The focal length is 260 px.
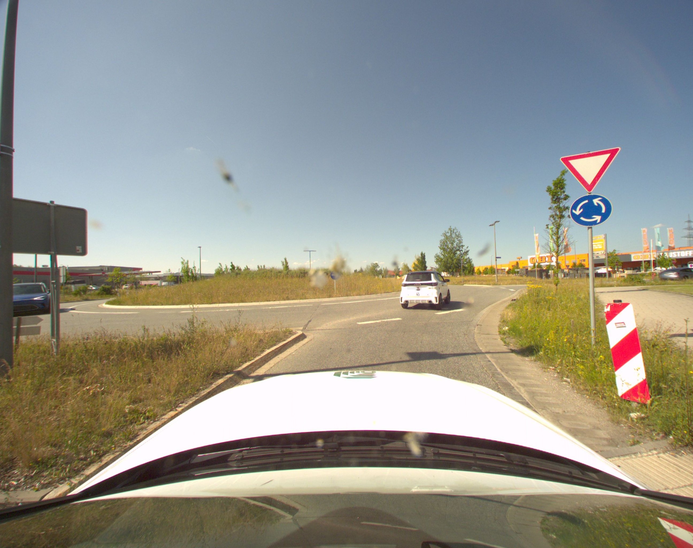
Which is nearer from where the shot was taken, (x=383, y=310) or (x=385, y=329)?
(x=385, y=329)

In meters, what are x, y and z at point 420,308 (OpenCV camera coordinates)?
(2.67, 1.39, 10.07)

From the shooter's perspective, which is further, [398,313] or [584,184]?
[398,313]

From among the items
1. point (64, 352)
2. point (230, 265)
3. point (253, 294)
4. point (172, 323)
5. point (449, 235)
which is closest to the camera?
point (64, 352)

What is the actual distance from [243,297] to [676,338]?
49.3 ft

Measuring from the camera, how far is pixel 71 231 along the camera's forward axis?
4829mm

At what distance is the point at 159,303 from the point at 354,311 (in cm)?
1152

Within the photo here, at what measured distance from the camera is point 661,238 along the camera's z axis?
4987cm

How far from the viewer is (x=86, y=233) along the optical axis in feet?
16.3

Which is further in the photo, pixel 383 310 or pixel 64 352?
pixel 383 310

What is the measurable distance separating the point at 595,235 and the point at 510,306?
47132mm

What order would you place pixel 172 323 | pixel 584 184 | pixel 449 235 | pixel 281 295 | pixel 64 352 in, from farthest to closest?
pixel 449 235
pixel 281 295
pixel 172 323
pixel 584 184
pixel 64 352

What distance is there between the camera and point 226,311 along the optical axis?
11.2 m

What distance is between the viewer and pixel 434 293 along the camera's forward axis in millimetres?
9352

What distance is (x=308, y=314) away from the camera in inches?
375

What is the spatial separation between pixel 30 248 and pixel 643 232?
7796 centimetres

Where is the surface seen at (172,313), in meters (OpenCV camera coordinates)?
(-7.77, 1.76, 11.25)

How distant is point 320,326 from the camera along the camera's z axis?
7220mm

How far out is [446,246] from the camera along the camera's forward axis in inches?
2103

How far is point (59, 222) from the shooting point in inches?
185

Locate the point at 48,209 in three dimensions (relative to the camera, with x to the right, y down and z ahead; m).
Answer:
(-5.39, -1.10, 4.62)

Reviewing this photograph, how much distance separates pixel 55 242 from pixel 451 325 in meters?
8.53

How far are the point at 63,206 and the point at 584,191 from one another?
31.5 ft
